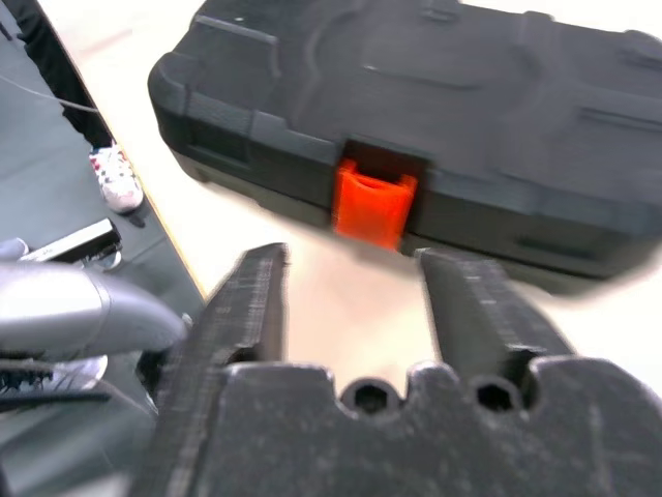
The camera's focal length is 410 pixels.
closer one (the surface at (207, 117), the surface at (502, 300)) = the surface at (502, 300)
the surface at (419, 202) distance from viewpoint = 16.1 centimeters
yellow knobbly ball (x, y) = not in the image
